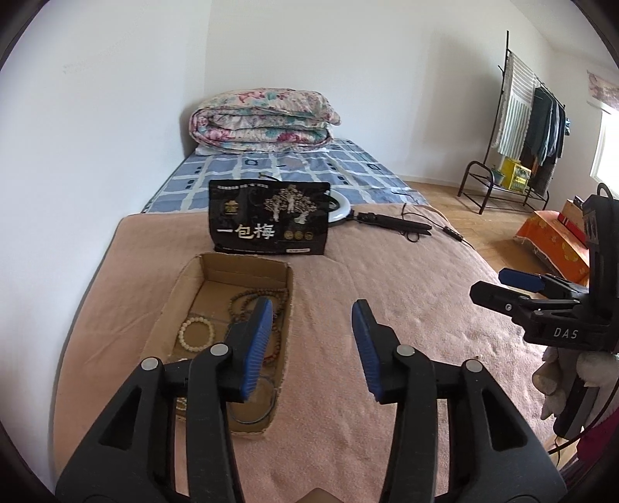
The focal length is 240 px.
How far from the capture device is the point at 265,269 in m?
0.384

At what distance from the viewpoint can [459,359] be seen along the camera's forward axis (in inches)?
12.09

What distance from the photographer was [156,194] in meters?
0.724

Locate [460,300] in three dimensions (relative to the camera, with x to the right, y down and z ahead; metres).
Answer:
(0.313, 0.116, 0.414)

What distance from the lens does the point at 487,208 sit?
176.0 cm

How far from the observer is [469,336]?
1.126ft

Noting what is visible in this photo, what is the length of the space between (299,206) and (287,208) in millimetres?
24

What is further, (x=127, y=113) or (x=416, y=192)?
(x=416, y=192)

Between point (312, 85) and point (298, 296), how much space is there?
148.7 cm

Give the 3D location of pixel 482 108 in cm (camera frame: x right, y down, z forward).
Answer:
(166.1, -130.1, 156.5)

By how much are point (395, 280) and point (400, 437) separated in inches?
17.27

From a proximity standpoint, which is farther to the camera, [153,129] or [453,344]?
[153,129]

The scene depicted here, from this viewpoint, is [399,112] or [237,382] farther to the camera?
[399,112]

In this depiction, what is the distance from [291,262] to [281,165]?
630mm

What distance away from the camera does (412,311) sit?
0.389 metres

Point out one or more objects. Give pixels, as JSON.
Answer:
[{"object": "thin wire bangle", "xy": [252, 402]}]

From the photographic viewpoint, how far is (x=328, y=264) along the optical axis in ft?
1.563

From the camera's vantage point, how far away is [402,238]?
58.1 centimetres
